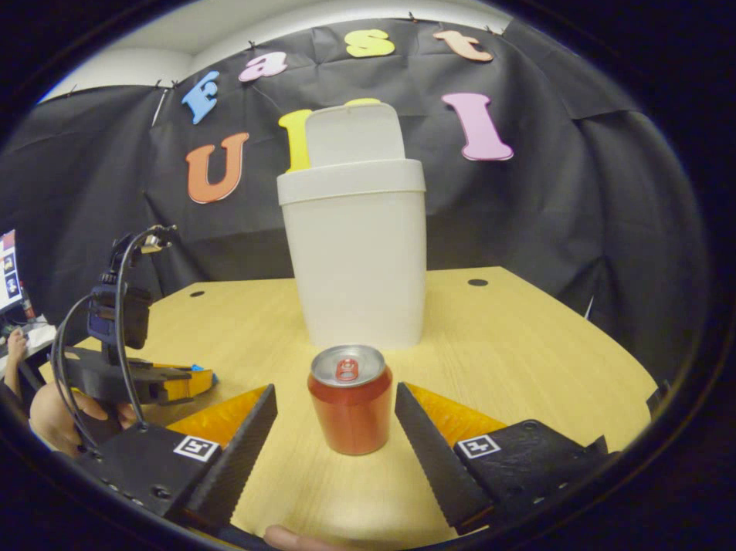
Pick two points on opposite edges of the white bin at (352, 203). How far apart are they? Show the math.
Physical size ≈ 18.7 cm
Edge pixels: (285, 226), (425, 226)
Size in the image = 425 - 285 = 140 px
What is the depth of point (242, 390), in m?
0.289
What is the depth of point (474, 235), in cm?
64.3
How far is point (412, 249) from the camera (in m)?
0.305
